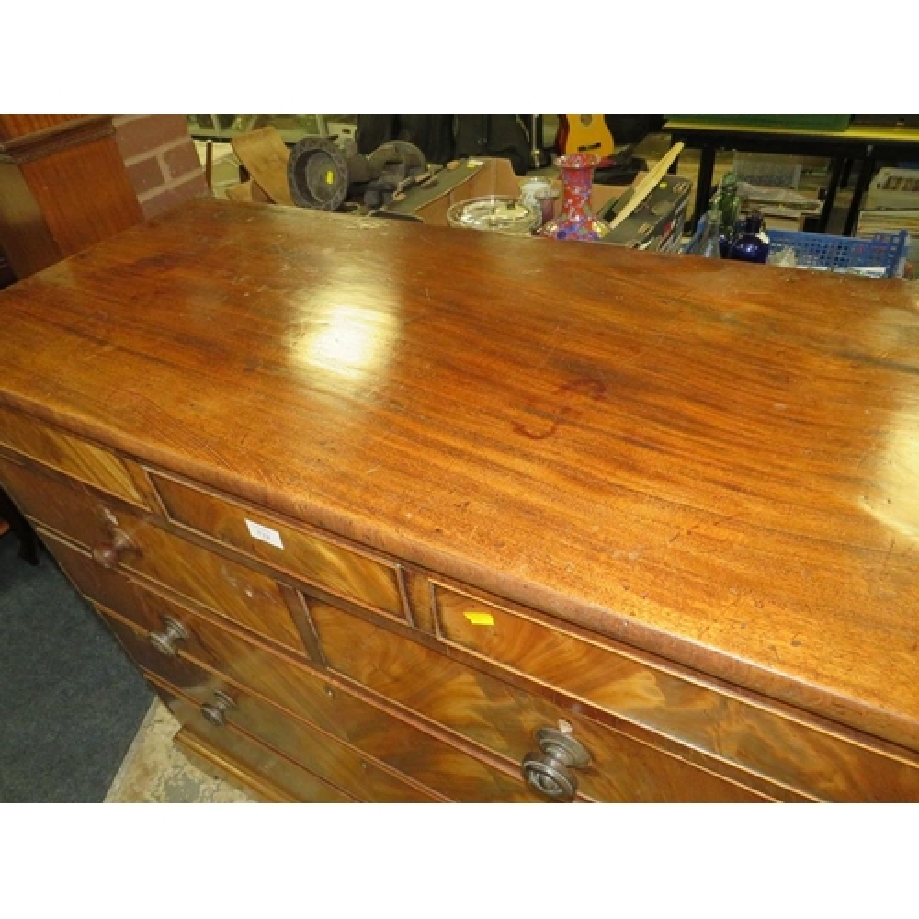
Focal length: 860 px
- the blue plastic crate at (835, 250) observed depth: 6.0 ft
